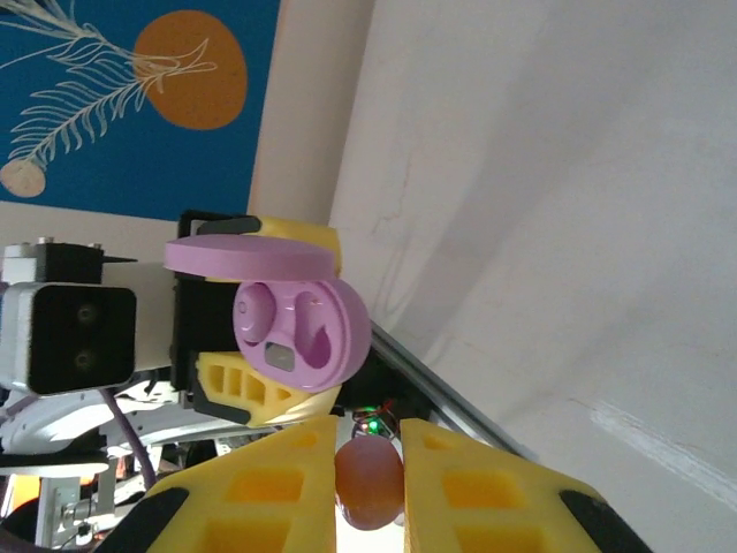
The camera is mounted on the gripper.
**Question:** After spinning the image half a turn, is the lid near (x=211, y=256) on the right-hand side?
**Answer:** Yes

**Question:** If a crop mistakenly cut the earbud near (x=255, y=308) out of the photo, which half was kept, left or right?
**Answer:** Right

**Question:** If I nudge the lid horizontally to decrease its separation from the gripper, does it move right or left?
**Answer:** Right

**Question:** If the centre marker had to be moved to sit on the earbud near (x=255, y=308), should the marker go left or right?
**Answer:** Left

